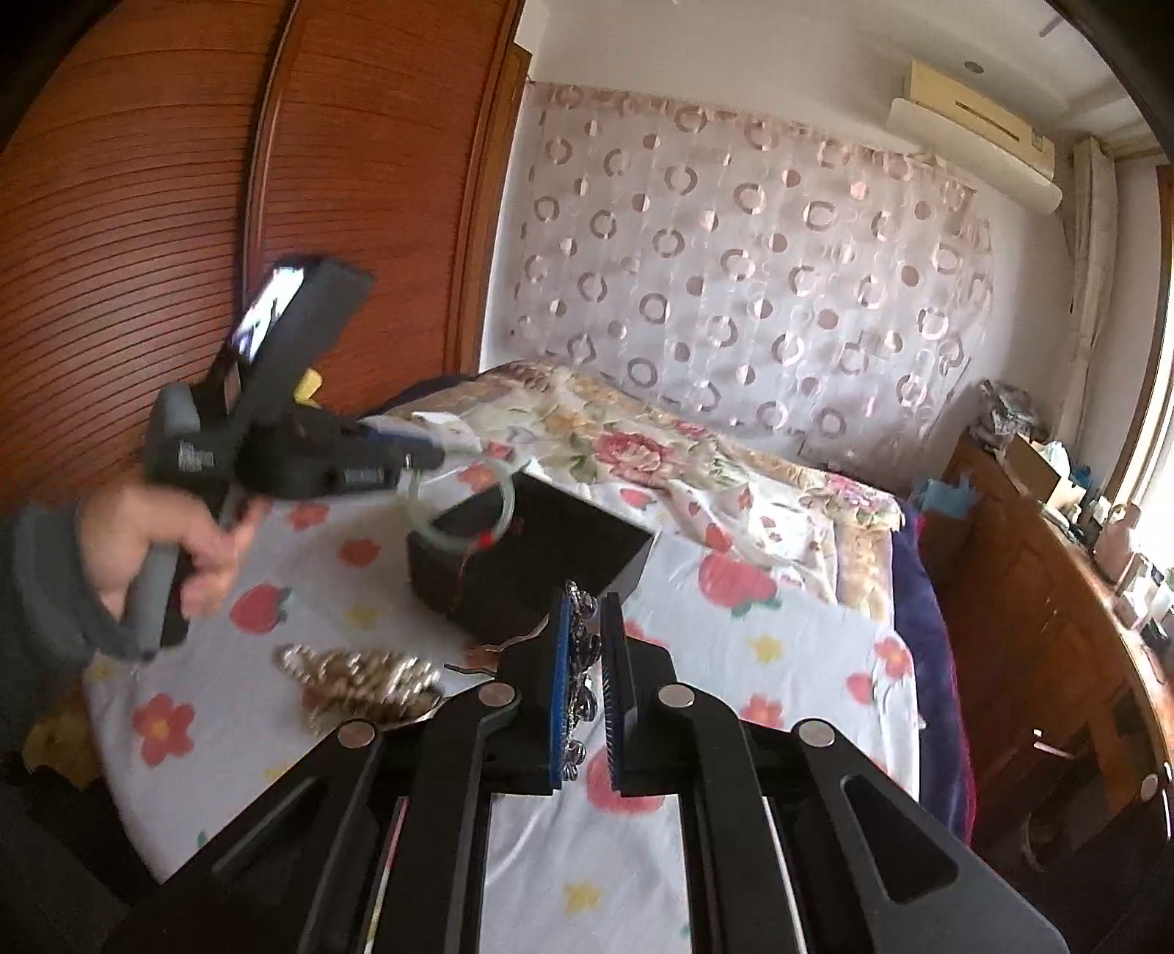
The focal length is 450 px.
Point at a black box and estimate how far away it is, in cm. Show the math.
Location: (560, 538)
Endpoints: (414, 592), (619, 518)
Size in the image = √((619 - 414)² + (592 - 518)²) = 218 px
Real size ≈ 15.7 cm
Distance from the camera = focal length · real size / size in the image = 450 · 15.7 / 218 = 32.4 cm
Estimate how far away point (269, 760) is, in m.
0.17
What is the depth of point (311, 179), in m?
0.62
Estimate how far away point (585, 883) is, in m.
0.16
